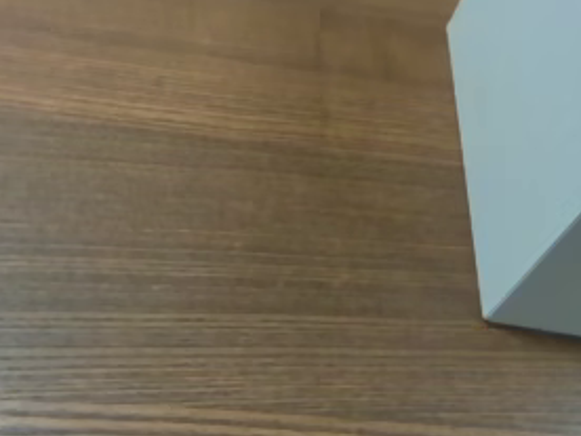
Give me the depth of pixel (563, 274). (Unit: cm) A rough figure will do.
Around 23 cm.

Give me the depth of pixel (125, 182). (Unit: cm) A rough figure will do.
Around 26 cm.

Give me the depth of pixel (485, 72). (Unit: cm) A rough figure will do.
Around 30 cm.

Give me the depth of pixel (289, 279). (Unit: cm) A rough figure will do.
Around 25 cm.

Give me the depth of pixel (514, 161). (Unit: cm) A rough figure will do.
Around 25 cm.

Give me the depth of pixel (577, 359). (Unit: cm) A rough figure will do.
Around 26 cm.

